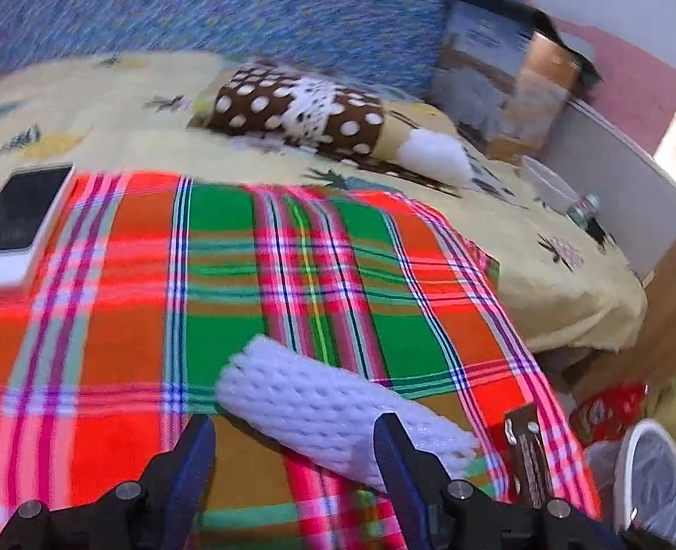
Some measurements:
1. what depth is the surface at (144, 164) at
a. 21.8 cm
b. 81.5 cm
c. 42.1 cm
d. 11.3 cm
c
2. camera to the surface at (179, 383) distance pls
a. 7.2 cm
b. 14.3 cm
b
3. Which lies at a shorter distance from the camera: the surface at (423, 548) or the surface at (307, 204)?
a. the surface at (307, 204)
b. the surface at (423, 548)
b
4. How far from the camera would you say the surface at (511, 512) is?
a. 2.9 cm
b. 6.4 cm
b
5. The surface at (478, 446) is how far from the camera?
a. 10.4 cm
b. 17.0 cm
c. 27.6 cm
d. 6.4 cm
b
